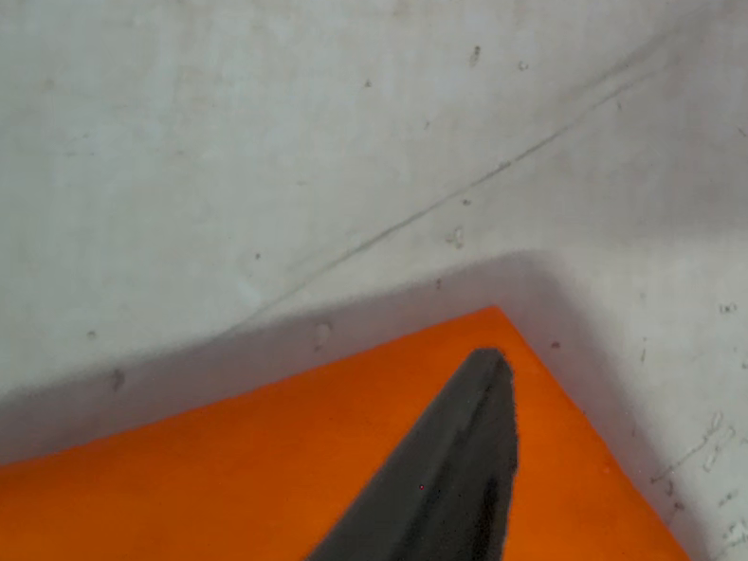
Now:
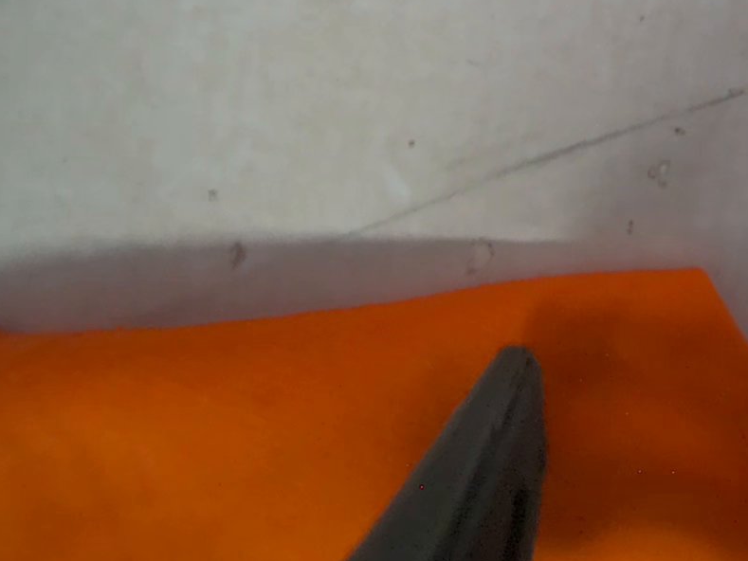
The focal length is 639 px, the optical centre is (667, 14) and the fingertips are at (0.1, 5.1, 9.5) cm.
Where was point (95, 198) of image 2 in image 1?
out of view
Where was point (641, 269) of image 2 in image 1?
[452, 317]
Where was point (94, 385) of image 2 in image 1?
out of view
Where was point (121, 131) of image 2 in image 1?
[7, 298]
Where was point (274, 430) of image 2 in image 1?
[148, 512]
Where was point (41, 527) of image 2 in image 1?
out of view
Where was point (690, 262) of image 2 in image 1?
[488, 302]
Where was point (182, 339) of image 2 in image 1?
[71, 460]
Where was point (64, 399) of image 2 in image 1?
out of view
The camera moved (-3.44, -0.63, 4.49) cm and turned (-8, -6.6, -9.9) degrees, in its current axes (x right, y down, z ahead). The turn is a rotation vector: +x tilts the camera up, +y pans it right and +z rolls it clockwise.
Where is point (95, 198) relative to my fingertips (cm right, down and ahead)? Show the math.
In image 1: out of view, so can't triangulate
Estimated depth: about 10.9 cm
Right of the camera: about -9.8 cm
Down from the camera: about 2.9 cm
From the fingertips = (right, down, depth) - fingertips = (-9.8, 2.9, 10.9) - (0.1, 5.1, 9.5) = (-9.9, -2.2, 1.4) cm
If I closed now, would that point be between the fingertips? no
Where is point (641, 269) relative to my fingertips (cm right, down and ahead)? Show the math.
In image 1: (452, 317)
Lens distortion: small
With the camera's turn undone = (452, 317) rotated by (8, 6.6, 9.9) degrees = (502, 175)
Shift in x = 502 - 641 = -139 px
Pixels from centre = 502 - 667 = -165 px
Depth = (focal length * move right - pixels from centre * move ahead) / shift = (639 * (-3.44) - (-165) * 4.49) / (-139) = (-2198.16 - (-740.85)) / (-139) = -1457.31 / (-139) = 10.5 cm
Right of the camera: about -0.4 cm
Down from the camera: about 3.9 cm
From the fingertips = (right, down, depth) - fingertips = (-0.4, 3.9, 10.5) - (0.1, 5.1, 9.5) = (-0.5, -1.2, 1.0) cm
If I closed now, would that point be between the fingertips? maybe
